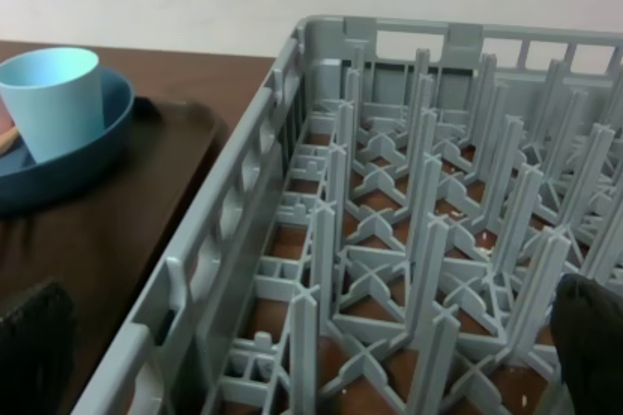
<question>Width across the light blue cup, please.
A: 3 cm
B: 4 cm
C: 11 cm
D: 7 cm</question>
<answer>D</answer>
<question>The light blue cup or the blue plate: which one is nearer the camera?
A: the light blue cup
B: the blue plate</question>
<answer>B</answer>
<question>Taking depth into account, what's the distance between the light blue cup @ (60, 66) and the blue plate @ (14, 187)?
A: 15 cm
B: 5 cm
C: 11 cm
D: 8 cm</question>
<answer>C</answer>
